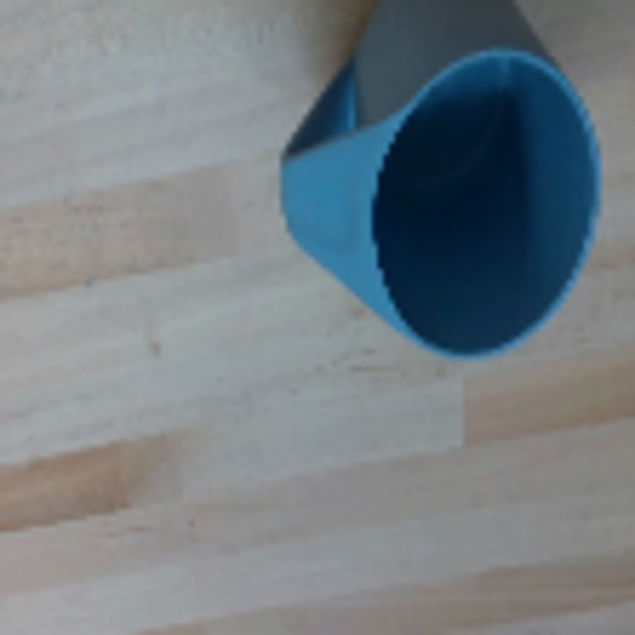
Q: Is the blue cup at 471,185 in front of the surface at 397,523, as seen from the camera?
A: yes
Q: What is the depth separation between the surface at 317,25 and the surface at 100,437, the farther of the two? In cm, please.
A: around 7.8 centimetres
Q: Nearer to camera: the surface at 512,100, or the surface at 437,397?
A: the surface at 512,100
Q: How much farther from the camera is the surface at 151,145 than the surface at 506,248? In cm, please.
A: around 5.2 centimetres
